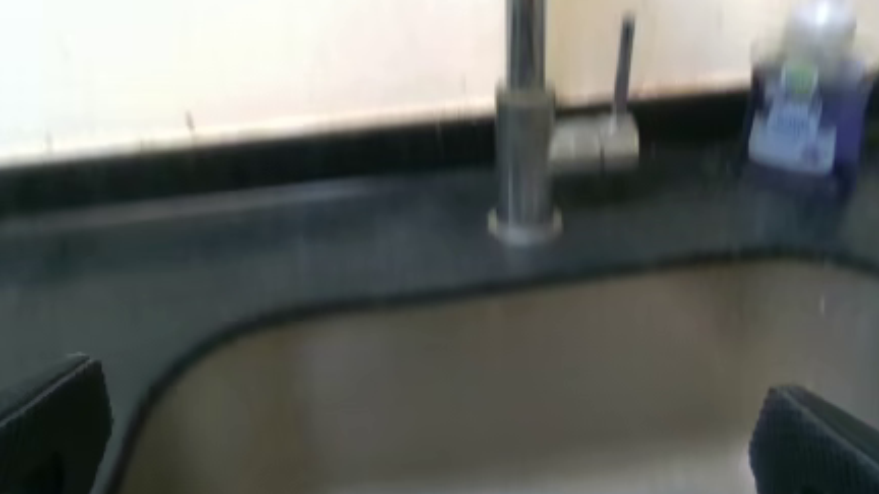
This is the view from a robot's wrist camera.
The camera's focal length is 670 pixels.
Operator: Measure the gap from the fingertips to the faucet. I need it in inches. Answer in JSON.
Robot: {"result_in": 12.9}
